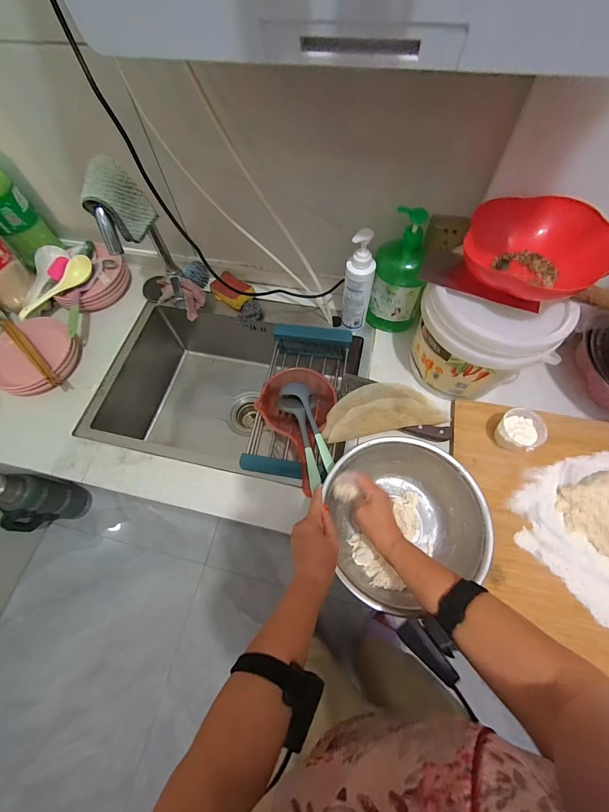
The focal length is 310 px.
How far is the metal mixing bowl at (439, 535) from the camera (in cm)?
54.1
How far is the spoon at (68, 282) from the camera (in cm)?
79.8
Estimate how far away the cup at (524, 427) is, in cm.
59.8
